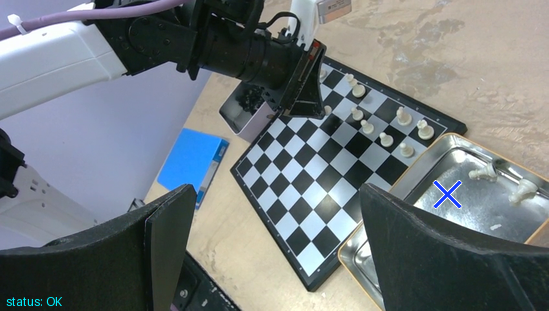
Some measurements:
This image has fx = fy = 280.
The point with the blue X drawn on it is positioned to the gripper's right.
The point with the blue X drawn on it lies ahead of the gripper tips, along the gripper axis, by 8.8cm.
